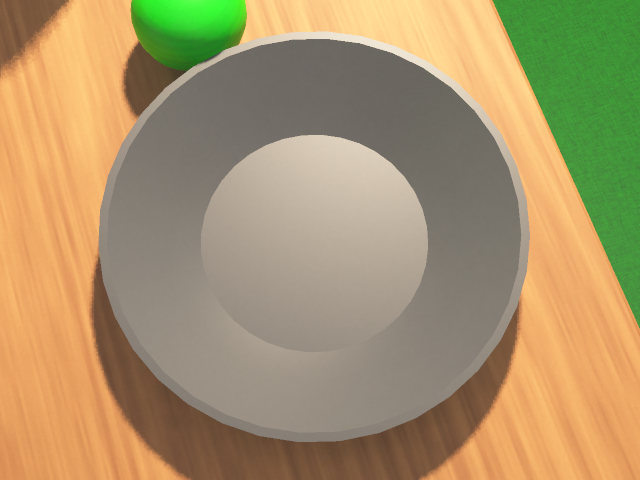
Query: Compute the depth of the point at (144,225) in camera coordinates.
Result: About 322 mm
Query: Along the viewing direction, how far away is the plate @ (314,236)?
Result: About 333 mm
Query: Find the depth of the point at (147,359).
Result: About 300 mm
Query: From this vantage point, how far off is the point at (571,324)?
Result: About 328 mm
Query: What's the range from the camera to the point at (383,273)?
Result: About 329 mm
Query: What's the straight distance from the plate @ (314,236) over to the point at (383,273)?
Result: About 28 mm
